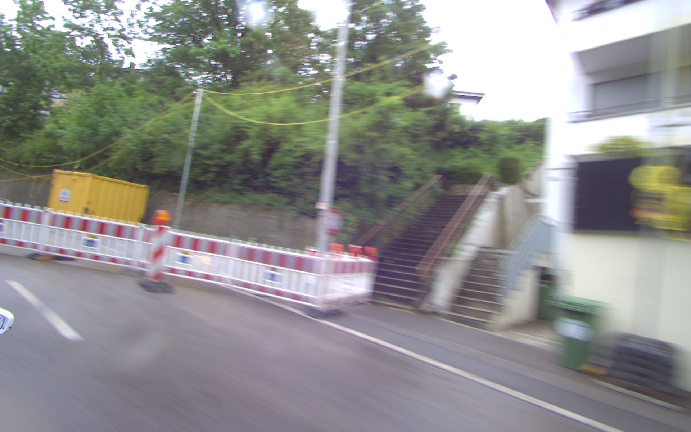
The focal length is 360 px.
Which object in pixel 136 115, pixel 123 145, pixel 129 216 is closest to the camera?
pixel 129 216

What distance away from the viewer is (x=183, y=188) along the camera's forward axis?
13128mm

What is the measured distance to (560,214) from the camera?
10.7 m

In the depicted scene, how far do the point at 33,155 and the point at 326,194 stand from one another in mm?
20137

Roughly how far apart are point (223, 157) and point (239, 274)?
5.36 metres

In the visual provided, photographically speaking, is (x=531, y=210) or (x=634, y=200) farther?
(x=531, y=210)

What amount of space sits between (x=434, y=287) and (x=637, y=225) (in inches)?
164

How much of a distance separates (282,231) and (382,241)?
3.22 m

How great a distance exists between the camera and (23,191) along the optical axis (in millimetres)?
19775

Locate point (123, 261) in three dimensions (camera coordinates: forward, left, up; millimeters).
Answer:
(7843, 4925, -753)

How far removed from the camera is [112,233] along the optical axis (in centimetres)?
788

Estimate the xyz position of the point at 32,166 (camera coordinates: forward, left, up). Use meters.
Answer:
(19.85, 17.60, 3.18)

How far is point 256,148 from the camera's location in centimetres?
1225

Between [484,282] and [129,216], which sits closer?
[484,282]

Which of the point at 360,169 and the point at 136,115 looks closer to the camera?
the point at 360,169

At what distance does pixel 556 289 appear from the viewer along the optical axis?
1032cm

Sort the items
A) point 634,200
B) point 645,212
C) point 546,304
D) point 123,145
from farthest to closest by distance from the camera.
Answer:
point 123,145 → point 546,304 → point 634,200 → point 645,212

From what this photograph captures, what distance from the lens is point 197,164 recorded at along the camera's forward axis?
13509 mm

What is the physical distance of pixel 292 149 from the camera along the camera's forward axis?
1107 cm

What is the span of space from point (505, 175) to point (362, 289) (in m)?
10.7

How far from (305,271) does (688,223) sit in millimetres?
5771

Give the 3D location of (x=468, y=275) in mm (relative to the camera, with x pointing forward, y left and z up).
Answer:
(9035, -3087, -1223)

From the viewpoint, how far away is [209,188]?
1395 centimetres
